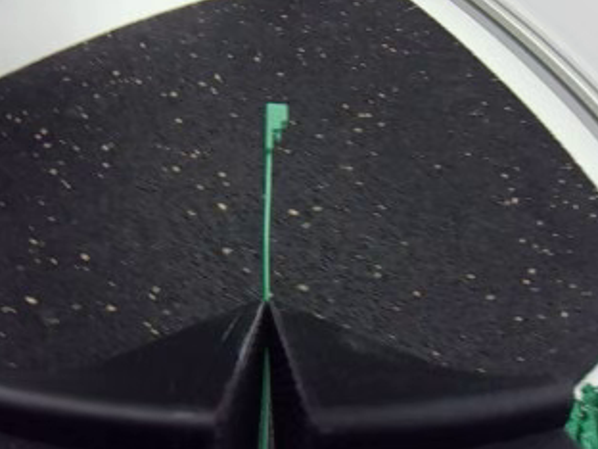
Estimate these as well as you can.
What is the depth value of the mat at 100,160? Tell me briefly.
Seen from the camera, the mat at 100,160 lies at a depth of 37.7 cm.
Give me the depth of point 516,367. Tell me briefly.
The distance between the lens and point 516,367 is 29.8 cm.
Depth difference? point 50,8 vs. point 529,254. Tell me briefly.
Taking point 529,254 as the reference, point 50,8 is farther away by 19.2 cm.
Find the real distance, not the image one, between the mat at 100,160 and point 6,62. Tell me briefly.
distance from the mat at 100,160 to point 6,62 is roughly 28.5 cm
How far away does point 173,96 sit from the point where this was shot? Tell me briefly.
Point 173,96 is at a depth of 42.0 cm.
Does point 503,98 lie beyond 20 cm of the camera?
yes
